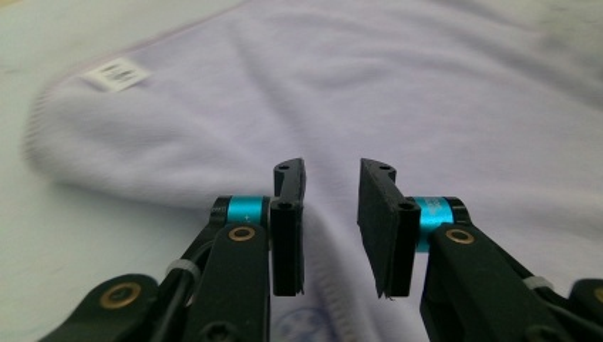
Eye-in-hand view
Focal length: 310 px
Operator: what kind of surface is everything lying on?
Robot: a plain, pale flat surface
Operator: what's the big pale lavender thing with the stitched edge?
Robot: a cloth, looks like a towel
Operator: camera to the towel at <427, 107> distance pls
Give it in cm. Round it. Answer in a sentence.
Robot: It's about 19 centimetres away.
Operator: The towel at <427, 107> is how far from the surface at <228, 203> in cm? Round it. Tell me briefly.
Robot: About 15 centimetres, straight-line.
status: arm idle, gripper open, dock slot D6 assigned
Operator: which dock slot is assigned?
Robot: The assigned dock slot is D6.
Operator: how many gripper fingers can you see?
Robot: There are two gripper fingers.
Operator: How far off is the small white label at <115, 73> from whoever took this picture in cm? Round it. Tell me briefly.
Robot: Depth: 18 centimetres.
